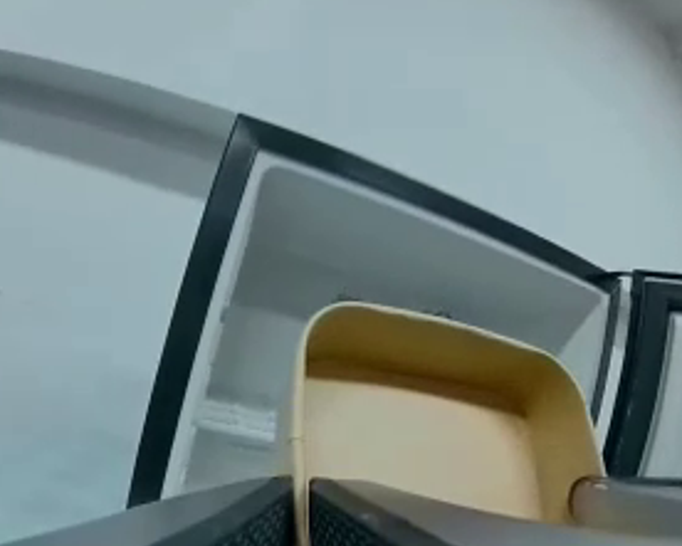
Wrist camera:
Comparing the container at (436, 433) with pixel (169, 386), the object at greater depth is pixel (169, 386).
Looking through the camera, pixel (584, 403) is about 0.165 m away.
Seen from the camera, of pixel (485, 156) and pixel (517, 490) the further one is pixel (485, 156).
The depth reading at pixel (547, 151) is 1.016 m.
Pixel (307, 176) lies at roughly 0.259 m from the camera.
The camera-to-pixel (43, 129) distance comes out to 0.708 m.
